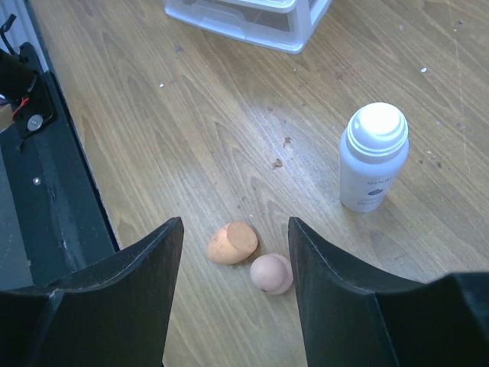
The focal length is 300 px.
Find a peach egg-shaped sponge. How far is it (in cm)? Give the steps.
Position in the image: (234, 241)
Edge pixels: (207, 256), (254, 232)
Size in pixels = √((254 - 207)² + (256 - 232)²) = 53 px
Real size ≈ 5.5 cm
Depth = focal length × real size / size in pixels = 300 × 5.5 / 53 = 31.1 cm
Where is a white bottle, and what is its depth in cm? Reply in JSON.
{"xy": [374, 143], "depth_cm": 16.7}
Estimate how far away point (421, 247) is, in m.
0.276
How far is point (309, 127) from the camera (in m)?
0.342
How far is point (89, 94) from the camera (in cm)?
46.2
